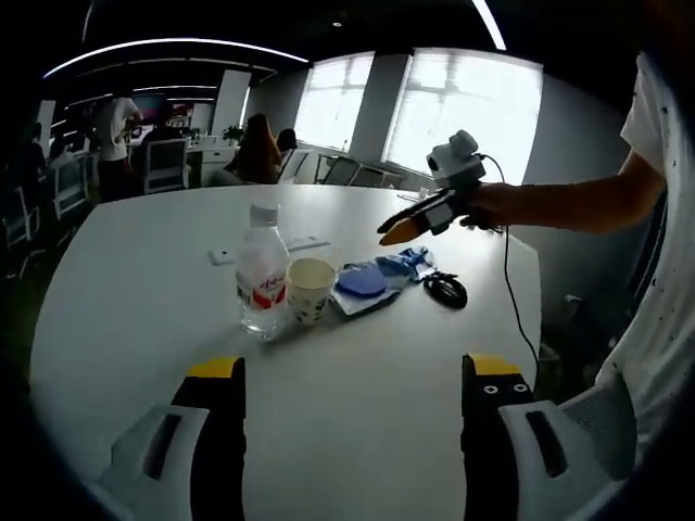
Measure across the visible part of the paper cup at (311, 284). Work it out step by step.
Real size ≈ 9.5 cm
Edge pixels: (311, 258), (311, 323)
Apparent size = 323 − 258 = 65 px
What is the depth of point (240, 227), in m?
0.548
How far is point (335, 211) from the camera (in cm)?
84.3
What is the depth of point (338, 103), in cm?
318.1
